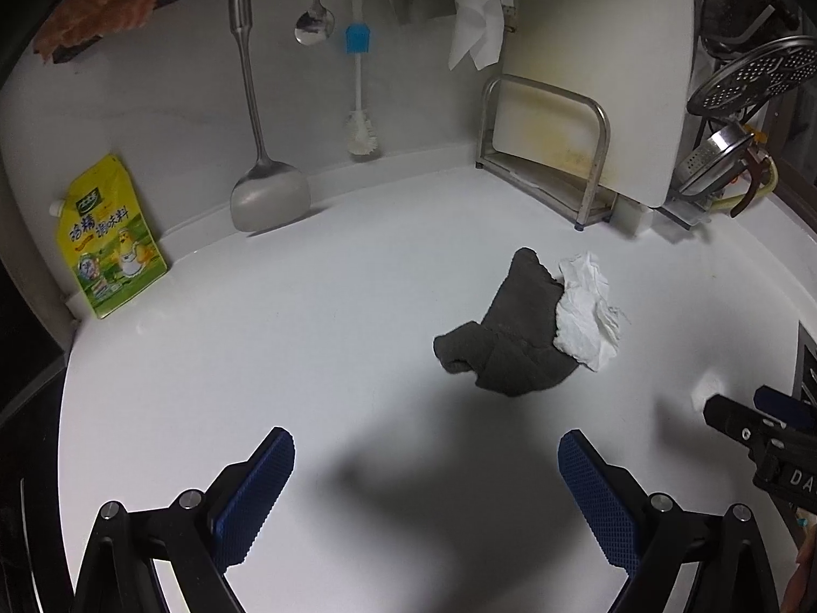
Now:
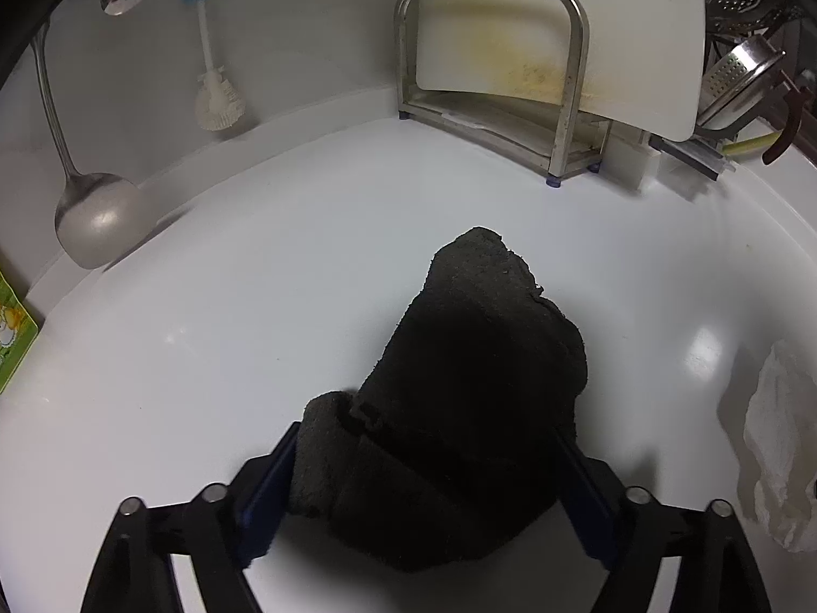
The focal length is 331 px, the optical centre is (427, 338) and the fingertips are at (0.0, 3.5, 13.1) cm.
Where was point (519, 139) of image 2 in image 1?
[559, 197]
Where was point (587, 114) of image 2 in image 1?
[602, 187]
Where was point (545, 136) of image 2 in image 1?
[575, 195]
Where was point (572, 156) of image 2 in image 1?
[592, 211]
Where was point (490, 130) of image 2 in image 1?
[541, 188]
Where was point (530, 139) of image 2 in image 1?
[566, 197]
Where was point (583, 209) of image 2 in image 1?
[597, 247]
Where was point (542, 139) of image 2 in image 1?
[574, 198]
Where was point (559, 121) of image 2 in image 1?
[586, 190]
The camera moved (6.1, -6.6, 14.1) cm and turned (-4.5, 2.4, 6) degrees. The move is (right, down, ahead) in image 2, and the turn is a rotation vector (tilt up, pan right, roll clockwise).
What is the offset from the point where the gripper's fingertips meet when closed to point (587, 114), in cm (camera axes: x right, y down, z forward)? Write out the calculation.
Same point in image 1: (602, 187)
Lens distortion: too large to triangulate
Estimated depth ≈ 18.2 cm
Right of the camera ≈ 11.9 cm
Down from the camera ≈ -16.6 cm
Offset = (right, down, depth) - fingertips = (11.9, -16.6, 18.2) - (0.0, 3.5, 13.1) = (11.9, -20.1, 5.1) cm
If I closed now, would that point be between the fingertips? no
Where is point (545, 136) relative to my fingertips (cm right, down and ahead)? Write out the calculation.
Same point in image 1: (575, 195)
Lens distortion: too large to triangulate
Estimated depth ≈ 22.4 cm
Right of the camera ≈ 9.8 cm
Down from the camera ≈ -16.7 cm
Offset = (right, down, depth) - fingertips = (9.8, -16.7, 22.4) - (0.0, 3.5, 13.1) = (9.8, -20.2, 9.3) cm
If I closed now, would that point be between the fingertips? no
